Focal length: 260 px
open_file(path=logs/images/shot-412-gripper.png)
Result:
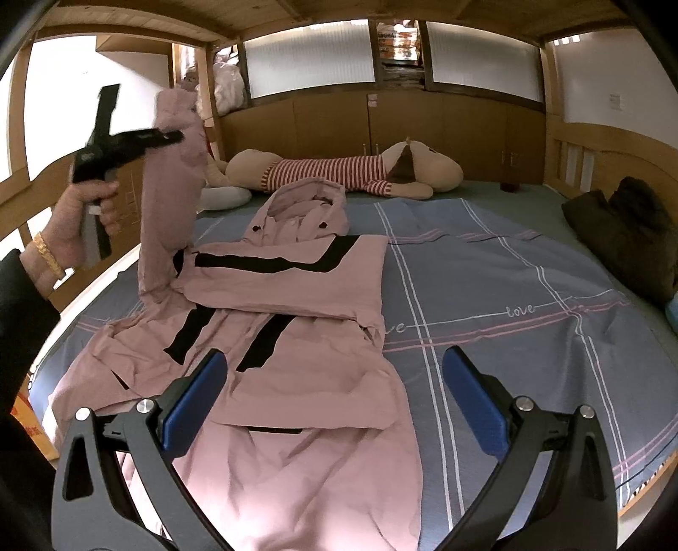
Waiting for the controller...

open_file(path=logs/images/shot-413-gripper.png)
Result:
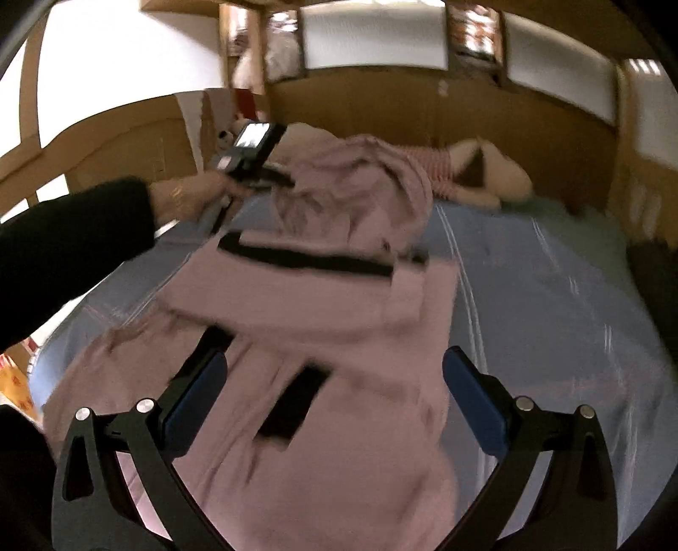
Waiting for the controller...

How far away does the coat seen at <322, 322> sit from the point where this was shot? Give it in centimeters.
31.6 cm.
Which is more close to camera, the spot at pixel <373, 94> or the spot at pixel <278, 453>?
The spot at pixel <278, 453>.
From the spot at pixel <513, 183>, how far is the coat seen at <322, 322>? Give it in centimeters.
82.5 cm.
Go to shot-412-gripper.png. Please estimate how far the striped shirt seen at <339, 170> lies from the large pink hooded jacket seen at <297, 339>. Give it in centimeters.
85.1 cm.
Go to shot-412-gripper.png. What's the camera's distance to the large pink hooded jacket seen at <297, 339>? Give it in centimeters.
34.3 cm.
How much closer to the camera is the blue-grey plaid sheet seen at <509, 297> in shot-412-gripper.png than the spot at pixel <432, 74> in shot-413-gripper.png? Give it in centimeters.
45.2 cm.
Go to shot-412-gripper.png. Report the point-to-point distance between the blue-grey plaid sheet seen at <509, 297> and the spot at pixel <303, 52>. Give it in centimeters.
147.1 cm.
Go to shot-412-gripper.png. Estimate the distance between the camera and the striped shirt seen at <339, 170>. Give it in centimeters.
101.3 cm.
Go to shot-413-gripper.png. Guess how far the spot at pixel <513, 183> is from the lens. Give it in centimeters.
70.2 cm.
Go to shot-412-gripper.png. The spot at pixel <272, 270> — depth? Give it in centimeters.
47.5 cm.
